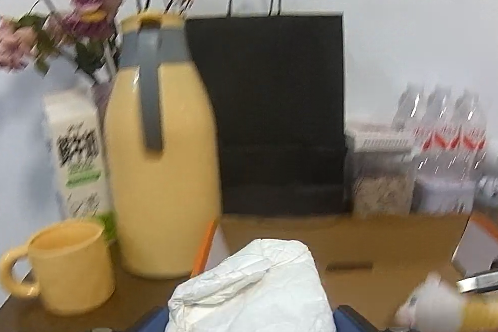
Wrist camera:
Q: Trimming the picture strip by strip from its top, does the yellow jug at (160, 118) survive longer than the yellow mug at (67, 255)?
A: no
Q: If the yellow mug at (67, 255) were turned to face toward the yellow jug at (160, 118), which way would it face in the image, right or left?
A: right
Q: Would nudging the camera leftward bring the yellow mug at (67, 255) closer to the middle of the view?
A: yes
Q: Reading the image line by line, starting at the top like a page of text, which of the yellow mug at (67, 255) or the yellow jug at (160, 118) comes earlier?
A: the yellow jug
